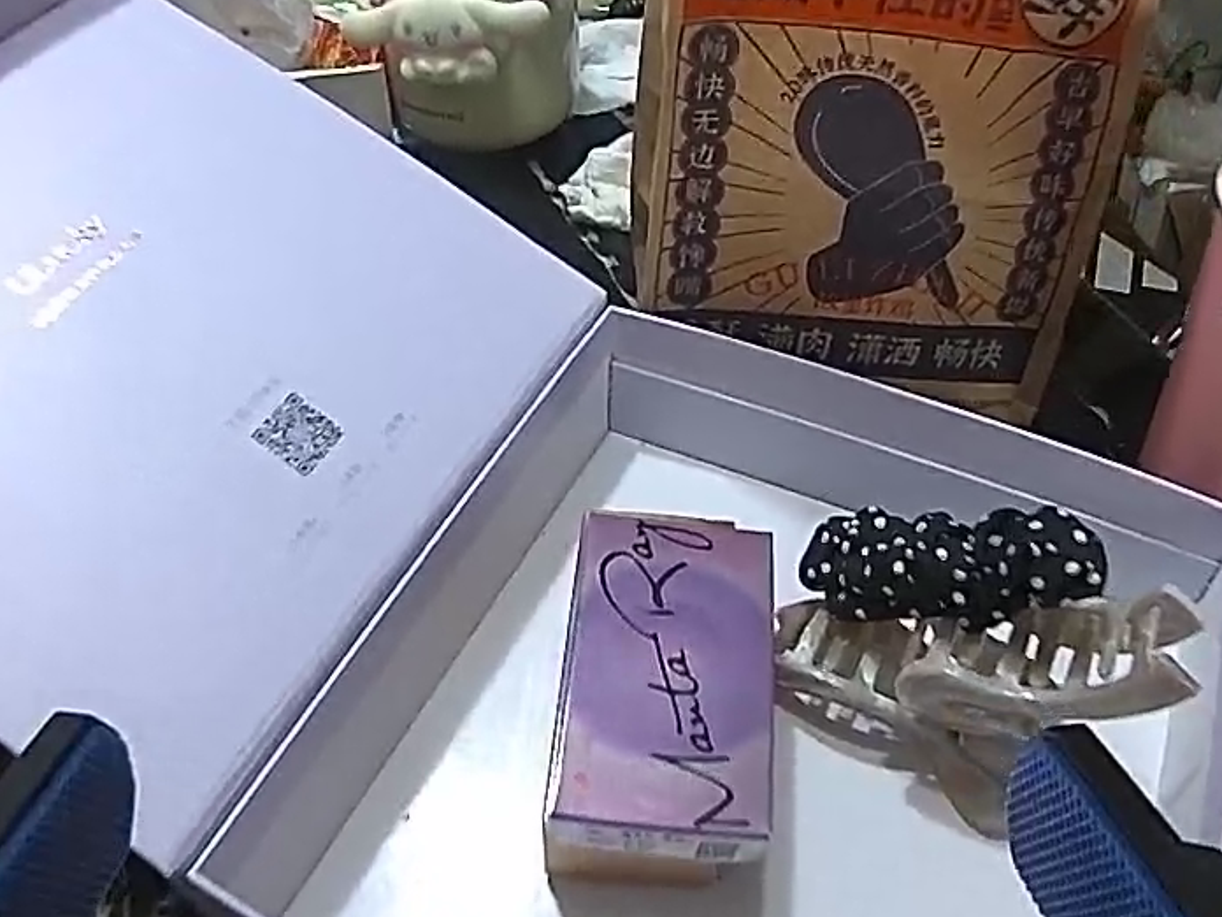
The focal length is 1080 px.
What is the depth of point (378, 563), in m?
0.27
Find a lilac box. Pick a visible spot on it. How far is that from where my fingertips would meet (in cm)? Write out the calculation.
Where the fingertips would meet: at (559, 694), depth ≈ 13.1 cm
Lilac box: at (657, 775), depth ≈ 23.2 cm
Forward = object depth - fingertip depth = 23.2 - 13.1 = 10.1 cm
Right of the fingertips ≈ 2.2 cm
Down from the fingertips ≈ 4.6 cm
Distance = sqrt(forward^2 + right^2 + down^2) = sqrt(10.1^2 + 2.2^2 + 4.6^2) = 11.3 cm
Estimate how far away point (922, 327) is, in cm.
35.2
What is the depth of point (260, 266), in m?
0.30
